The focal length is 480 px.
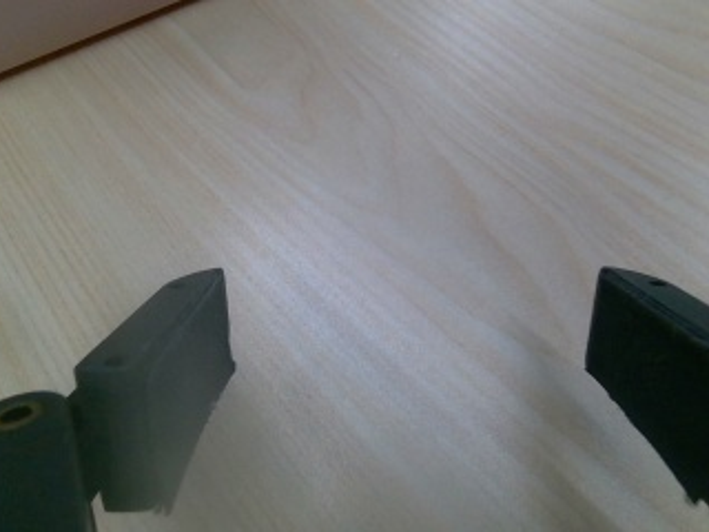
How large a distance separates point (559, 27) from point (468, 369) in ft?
0.44

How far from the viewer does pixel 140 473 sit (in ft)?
0.21

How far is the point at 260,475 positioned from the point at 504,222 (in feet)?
0.30

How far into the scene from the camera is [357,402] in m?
0.11

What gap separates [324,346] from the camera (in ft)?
0.40

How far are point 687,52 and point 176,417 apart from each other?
0.642 ft

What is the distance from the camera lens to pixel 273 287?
5.07 inches

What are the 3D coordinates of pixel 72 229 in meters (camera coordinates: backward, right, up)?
(-0.138, -0.081, 0.010)

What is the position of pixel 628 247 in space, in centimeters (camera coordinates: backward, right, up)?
(-13.1, 7.6, 0.5)

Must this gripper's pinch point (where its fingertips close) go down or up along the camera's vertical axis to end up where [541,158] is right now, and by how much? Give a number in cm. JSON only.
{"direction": "up", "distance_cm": 3.9}

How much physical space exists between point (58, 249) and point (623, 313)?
14.0 centimetres

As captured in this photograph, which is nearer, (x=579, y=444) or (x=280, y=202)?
(x=579, y=444)

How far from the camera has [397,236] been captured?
0.14 m

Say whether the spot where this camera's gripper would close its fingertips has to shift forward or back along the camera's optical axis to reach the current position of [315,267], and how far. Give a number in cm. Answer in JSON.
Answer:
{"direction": "forward", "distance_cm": 1.9}

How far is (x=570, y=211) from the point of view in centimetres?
13.7

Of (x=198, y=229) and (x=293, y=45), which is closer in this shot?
(x=198, y=229)

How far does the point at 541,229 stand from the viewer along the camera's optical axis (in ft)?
0.44

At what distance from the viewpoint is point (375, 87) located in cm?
16.1

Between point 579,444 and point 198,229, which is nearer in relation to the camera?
point 579,444

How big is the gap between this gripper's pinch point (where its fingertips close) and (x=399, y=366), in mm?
19

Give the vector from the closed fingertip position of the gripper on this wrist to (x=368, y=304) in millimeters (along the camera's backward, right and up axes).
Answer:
(-13, -7, -4)

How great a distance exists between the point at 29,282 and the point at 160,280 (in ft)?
0.12

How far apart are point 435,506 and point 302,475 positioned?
30 mm

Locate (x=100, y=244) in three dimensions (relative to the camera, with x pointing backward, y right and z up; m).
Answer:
(-0.136, -0.071, 0.006)

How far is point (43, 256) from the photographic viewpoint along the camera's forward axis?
13.5cm

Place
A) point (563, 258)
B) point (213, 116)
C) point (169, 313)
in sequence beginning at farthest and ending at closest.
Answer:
1. point (213, 116)
2. point (563, 258)
3. point (169, 313)

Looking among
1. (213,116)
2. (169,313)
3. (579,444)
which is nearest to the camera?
(169,313)
